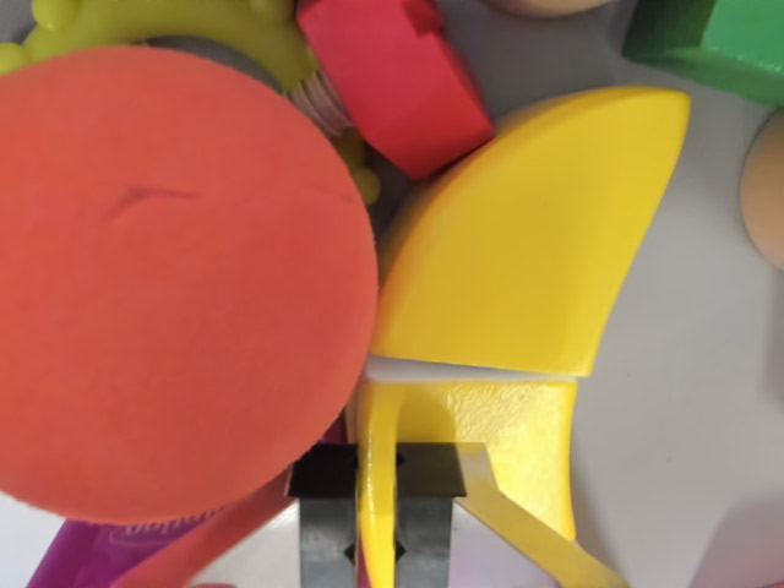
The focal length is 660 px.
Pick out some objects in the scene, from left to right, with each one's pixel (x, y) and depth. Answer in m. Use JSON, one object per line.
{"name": "purple package", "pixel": [81, 555], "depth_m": 0.107}
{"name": "red plastic toy bolt", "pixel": [391, 71], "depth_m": 0.083}
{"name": "green block", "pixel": [733, 45], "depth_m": 0.089}

